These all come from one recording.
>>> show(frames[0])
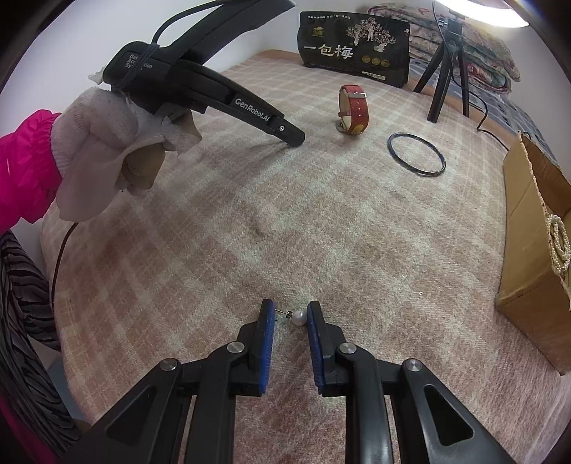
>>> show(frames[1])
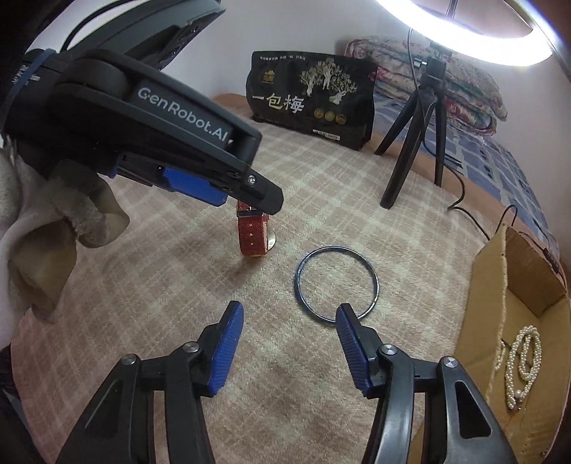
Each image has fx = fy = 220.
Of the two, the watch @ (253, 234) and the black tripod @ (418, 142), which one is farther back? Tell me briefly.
The black tripod.

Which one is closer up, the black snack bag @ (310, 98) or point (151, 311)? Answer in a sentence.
Point (151, 311) is the nearer one.

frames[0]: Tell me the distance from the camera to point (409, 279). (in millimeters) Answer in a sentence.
I'd say 127 mm.

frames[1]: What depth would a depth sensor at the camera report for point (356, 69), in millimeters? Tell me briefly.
Around 228 mm.

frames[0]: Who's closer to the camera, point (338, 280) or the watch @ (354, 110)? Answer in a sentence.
The closer one is point (338, 280).

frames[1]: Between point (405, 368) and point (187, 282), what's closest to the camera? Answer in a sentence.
I'd say point (405, 368).

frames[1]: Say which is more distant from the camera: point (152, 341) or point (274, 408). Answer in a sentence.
Point (152, 341) is further away.

